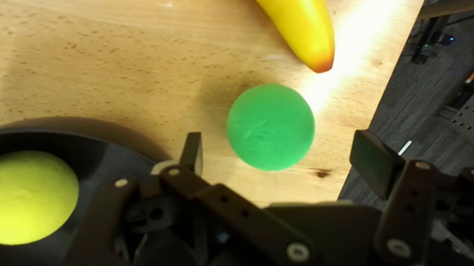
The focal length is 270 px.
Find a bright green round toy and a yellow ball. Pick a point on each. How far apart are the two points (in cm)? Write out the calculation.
Bright green round toy: at (270, 119), depth ≈ 16.4 cm
Yellow ball: at (38, 179), depth ≈ 17.6 cm
Difference in the image plane ≈ 15.5 cm
Depth difference = 17.6 - 16.4 = 1.2 cm
Total distance = √(difference in the image plane² + depth difference²) = √(15.5² + 1.2²) = 15.5 cm
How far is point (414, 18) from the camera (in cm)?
20.5
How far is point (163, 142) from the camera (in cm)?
21.5
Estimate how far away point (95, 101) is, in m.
0.194
